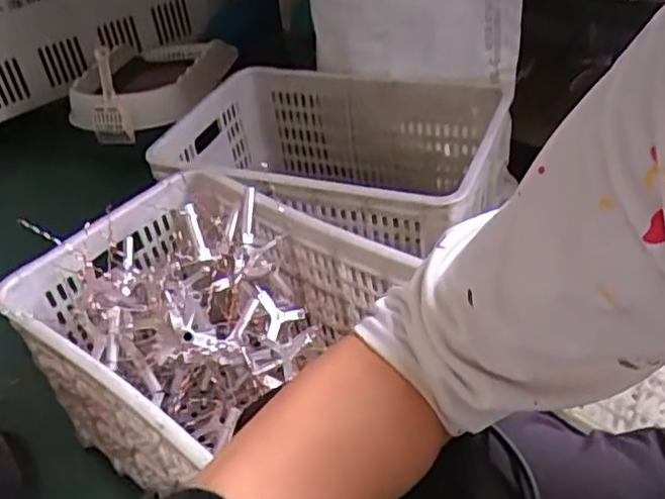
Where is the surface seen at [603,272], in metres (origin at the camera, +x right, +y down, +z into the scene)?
(0.112, 0.009, 0.280)

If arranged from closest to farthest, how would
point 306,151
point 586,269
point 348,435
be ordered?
1. point 586,269
2. point 348,435
3. point 306,151

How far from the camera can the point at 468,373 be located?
1.102 ft

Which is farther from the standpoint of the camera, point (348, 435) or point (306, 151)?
point (306, 151)

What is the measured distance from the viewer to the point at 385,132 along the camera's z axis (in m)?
1.07

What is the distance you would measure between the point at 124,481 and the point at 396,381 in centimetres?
65.1

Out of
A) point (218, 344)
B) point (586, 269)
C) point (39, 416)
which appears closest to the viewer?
point (586, 269)

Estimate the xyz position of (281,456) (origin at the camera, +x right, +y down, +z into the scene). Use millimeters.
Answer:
(-23, 95, 310)

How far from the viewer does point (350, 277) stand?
2.691ft

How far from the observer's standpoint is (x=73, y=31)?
1.38 meters

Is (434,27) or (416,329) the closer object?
(416,329)

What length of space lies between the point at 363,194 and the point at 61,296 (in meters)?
0.40

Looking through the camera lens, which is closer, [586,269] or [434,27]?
[586,269]

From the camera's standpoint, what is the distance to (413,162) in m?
1.12

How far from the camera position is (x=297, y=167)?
3.753 feet

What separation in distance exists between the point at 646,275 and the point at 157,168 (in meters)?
0.77

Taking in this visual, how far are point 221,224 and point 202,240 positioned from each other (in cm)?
3.1

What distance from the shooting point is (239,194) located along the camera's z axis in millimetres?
889

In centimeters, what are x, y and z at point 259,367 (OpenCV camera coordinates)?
(-8.8, 14.1, 81.4)

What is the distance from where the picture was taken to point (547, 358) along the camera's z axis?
1.048ft

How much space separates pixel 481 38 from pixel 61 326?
731mm

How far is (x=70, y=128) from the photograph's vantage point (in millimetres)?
1286

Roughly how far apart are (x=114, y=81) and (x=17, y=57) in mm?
359
